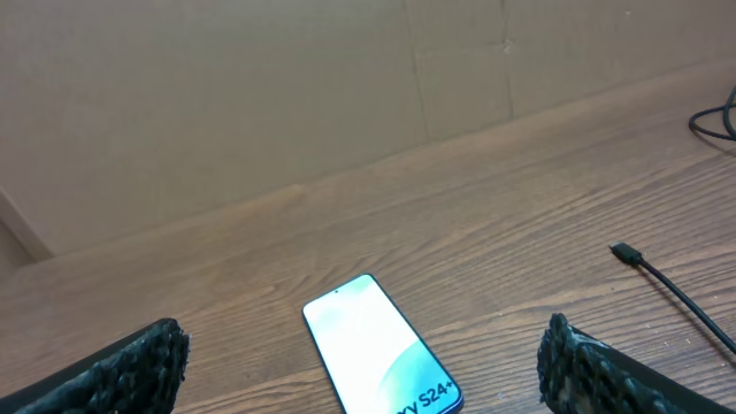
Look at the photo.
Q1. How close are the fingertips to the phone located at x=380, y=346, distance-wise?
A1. 0.208 metres

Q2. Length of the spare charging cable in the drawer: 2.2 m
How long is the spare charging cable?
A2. 2.2 m

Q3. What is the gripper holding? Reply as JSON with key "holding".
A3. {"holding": null}

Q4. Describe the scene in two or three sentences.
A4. A phone with a lit, pale green and blue screen lies on a brown wooden surface between two dark gripper fingers. A black cable with a connector at its end lies to the right, with more black cable at the upper right. A plain beige panel stands behind the surface.

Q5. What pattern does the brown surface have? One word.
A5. woodgrain

